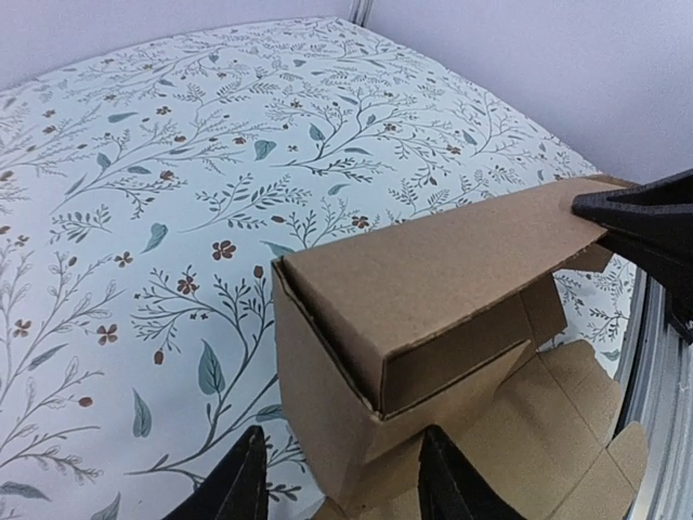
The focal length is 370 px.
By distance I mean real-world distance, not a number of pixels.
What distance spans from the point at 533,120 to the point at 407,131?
35.1cm

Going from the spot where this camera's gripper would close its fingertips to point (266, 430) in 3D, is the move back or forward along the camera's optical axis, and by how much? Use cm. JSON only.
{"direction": "forward", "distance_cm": 7.7}

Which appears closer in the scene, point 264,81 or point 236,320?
point 236,320

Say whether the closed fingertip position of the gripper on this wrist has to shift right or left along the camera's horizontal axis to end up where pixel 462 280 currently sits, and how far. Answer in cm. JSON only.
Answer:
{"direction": "right", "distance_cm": 3.0}

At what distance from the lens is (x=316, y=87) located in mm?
420

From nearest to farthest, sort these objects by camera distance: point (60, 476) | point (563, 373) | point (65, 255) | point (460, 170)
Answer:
point (60, 476) → point (65, 255) → point (563, 373) → point (460, 170)

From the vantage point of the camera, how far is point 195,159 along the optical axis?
0.29 metres

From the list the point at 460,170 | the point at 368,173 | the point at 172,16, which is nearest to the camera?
the point at 368,173

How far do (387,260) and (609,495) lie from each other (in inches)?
9.48

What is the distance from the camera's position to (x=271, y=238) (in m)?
0.25

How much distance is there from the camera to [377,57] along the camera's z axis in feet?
1.78

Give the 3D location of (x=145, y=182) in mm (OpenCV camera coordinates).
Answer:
(-157, -57, 260)

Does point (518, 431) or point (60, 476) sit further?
point (518, 431)

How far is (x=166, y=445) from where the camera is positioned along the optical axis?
152mm

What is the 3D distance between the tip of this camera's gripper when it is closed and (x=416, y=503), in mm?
105

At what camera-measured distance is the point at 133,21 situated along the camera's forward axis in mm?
409

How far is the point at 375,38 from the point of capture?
62.0cm

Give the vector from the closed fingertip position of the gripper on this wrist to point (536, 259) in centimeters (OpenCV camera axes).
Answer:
(5.6, -5.1, 0.5)

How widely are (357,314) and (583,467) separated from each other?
0.734 feet

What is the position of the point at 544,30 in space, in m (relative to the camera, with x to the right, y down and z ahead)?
(0.343, -0.382, 0.488)

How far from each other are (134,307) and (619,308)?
1.329 feet

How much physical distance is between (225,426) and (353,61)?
517mm

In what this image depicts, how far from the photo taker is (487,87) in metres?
0.62

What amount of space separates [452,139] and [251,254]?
0.29 m

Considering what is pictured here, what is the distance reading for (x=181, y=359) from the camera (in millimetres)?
183

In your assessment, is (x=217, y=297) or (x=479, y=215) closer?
(x=479, y=215)

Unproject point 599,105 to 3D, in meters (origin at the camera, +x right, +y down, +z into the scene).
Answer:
(0.431, -0.250, 0.484)
